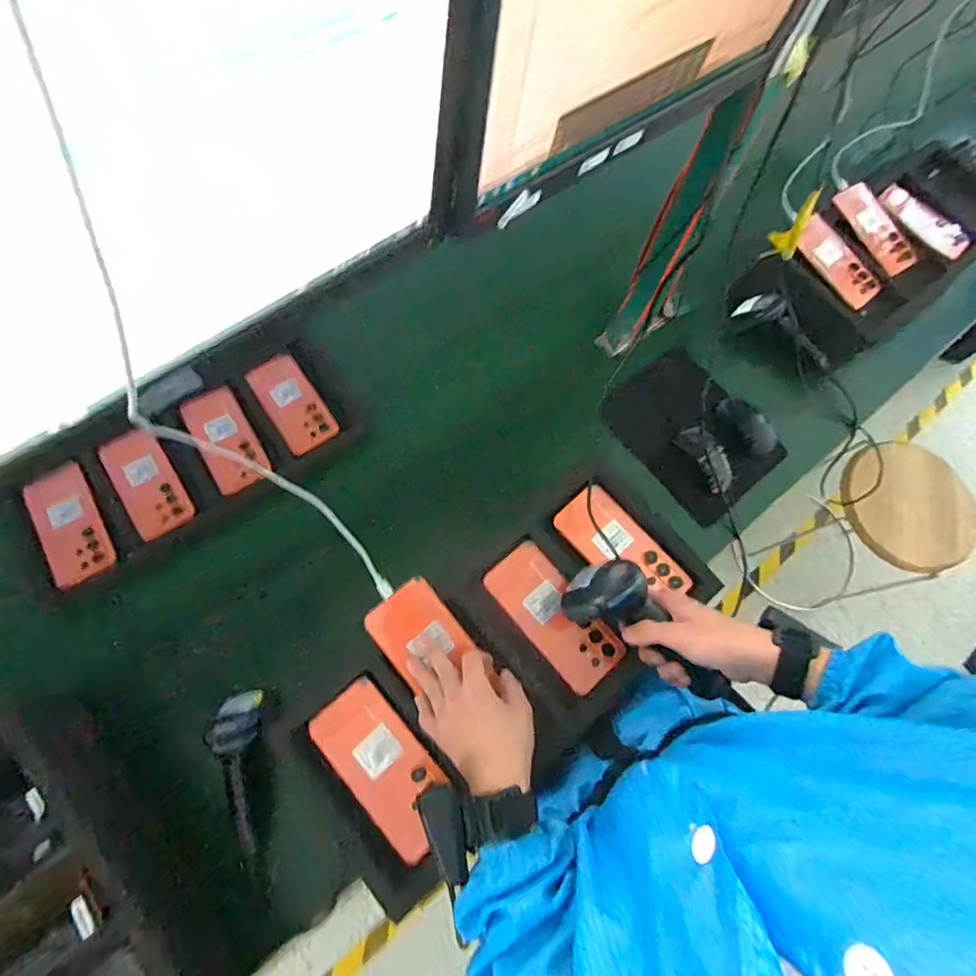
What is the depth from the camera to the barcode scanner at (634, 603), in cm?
52.0
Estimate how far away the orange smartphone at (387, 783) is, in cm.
55.3
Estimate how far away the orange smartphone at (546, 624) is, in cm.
61.4
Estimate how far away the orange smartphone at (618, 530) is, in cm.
65.3
